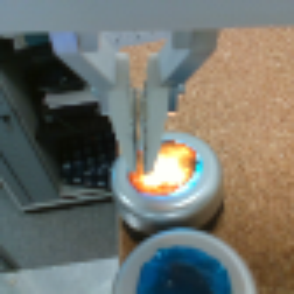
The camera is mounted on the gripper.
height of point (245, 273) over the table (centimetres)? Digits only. 3.4
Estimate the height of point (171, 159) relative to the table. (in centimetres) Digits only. 4.1
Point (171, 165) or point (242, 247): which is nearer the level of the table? point (242, 247)
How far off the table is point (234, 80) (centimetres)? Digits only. 0.0
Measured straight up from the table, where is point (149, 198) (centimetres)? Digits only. 4.0
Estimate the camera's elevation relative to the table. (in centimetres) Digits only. 20.5
